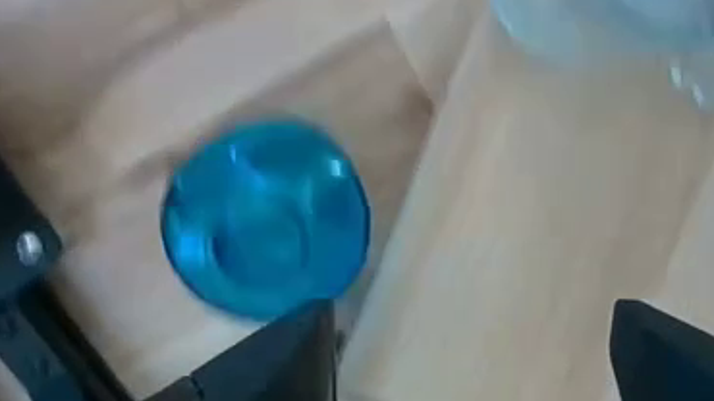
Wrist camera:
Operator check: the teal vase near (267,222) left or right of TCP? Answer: Confirmed: left.
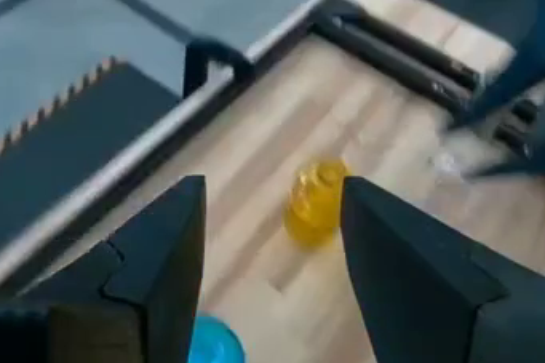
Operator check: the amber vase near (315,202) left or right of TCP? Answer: Confirmed: right.
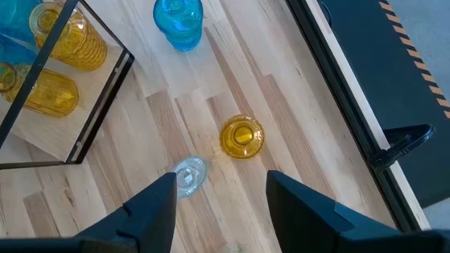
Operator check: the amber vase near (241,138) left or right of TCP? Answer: Confirmed: right.
